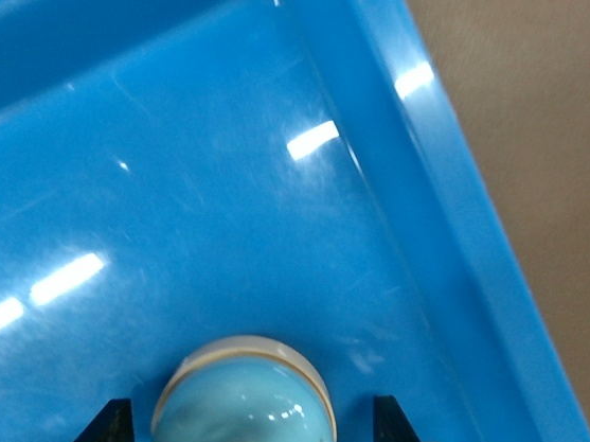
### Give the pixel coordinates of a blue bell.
(245, 419)

